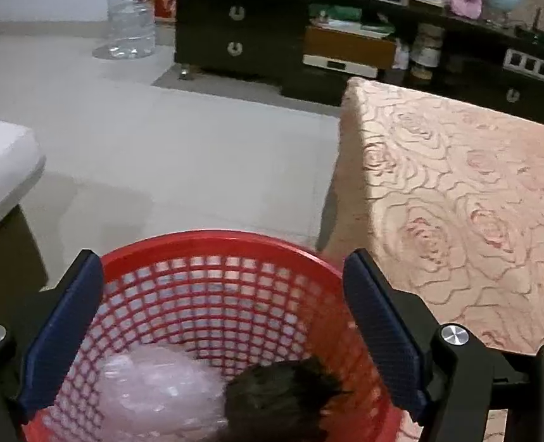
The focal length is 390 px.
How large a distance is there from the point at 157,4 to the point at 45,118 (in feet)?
2.94

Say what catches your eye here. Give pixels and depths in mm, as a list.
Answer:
- red basket (221, 288): 290 mm
- rose-patterned table (475, 193): 451 mm

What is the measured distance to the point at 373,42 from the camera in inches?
52.27

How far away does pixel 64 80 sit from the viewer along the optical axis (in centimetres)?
140.0

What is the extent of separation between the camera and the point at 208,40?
134.9 centimetres

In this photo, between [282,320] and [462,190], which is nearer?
[282,320]

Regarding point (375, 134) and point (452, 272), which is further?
point (375, 134)

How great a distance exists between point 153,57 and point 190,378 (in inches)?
67.13

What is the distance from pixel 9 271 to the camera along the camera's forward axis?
0.44 metres

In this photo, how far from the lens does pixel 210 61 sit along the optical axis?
140.8 centimetres

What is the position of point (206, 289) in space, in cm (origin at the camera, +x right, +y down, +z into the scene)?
(-4.8, 5.2, 28.9)

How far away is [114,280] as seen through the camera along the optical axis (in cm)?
24.9

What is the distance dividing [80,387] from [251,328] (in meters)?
0.14

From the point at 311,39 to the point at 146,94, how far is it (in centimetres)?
66.1

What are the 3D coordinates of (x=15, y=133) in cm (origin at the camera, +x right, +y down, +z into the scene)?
(-31.2, -9.7, 39.6)

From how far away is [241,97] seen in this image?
1.43 meters

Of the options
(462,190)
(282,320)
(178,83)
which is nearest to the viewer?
(282,320)

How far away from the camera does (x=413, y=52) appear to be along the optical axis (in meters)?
1.47
